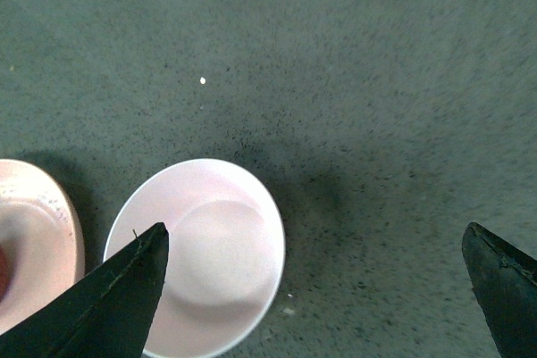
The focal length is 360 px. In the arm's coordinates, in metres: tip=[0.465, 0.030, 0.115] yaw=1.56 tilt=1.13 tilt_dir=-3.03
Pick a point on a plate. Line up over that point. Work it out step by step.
Plate: at (40, 229)
Going straight down, the gripper lands at: (355, 318)
Error right in the image: about -0.250 m
Error up in the image: about 0.070 m
Image right, in the arm's axes = (cos(yaw), sin(yaw)) = (cos(1.56), sin(1.56)) = (0.011, 1.000)
Image up, in the arm's axes = (-sin(yaw), cos(yaw)) = (-1.000, 0.011)
Move = error right * image right + error up * image up = -0.250 * (0.011, 1.000) + 0.070 * (-1.000, 0.011) = (-0.073, -0.249) m
New position = tip + move = (0.465, 0.030) + (-0.073, -0.249) = (0.392, -0.219) m
Distance to move = sqrt((-0.073)^2 + (-0.249)^2) = 0.259 m
Lined up before moving (within 0.02 m)? 0.259 >= 0.02, so no
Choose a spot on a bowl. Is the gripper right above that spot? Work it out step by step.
Bowl: at (219, 213)
Going straight down, the gripper lands at: (355, 318)
Error right in the image: about -0.092 m
Error up in the image: about 0.072 m
Image right, in the arm's axes = (cos(yaw), sin(yaw)) = (cos(1.56), sin(1.56)) = (0.011, 1.000)
Image up, in the arm's axes = (-sin(yaw), cos(yaw)) = (-1.000, 0.011)
Move = error right * image right + error up * image up = -0.092 * (0.011, 1.000) + 0.072 * (-1.000, 0.011) = (-0.073, -0.091) m
New position = tip + move = (0.465, 0.030) + (-0.073, -0.091) = (0.392, -0.061) m
Distance to move = sqrt((-0.073)^2 + (-0.091)^2) = 0.117 m
Lined up (within 0.02 m)? 0.117 >= 0.02, so no
